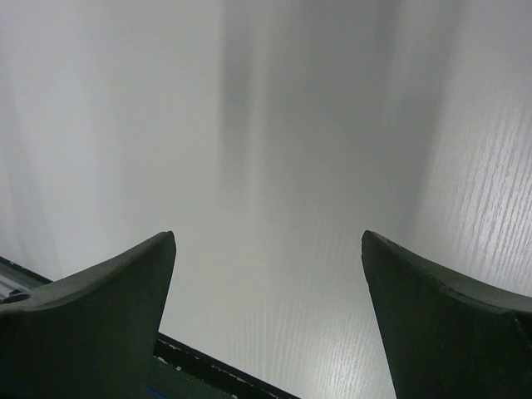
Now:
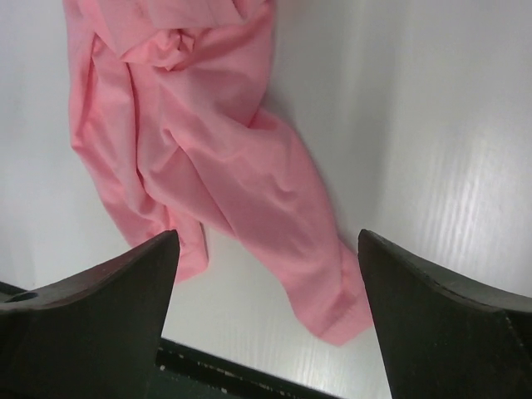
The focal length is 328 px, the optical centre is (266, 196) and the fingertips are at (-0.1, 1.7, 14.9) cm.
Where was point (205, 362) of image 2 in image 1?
[218, 367]
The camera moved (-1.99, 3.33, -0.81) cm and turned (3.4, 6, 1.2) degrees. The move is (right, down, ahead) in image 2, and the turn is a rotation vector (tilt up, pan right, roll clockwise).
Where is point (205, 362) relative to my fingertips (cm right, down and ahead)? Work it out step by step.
Match in image 1: (218, 367)
Lens distortion: small
With the camera's turn undone = (218, 367) rotated by (-3.4, -6, -1.2) degrees = (184, 398)
Disparity in y = 398 - 362 = 36 px
Pixels from centre = 398 - 196 = 202 px
Depth = (focal length * move down - pixels from centre * move ahead) / disparity = (328 * 3.33 - 202 * (-0.81)) / 36 = (1092.24 - (-163.62)) / 36 = 1255.86 / 36 = 34.9 cm
Right of the camera ≈ -6.5 cm
Down from the camera ≈ 18.0 cm
Offset = (right, down, depth) - fingertips = (-6.5, 18.0, 34.9) - (-0.1, 1.7, 14.9) = (-6.4, 16.3, 20.0) cm
If I closed now, would that point be between the fingertips? no
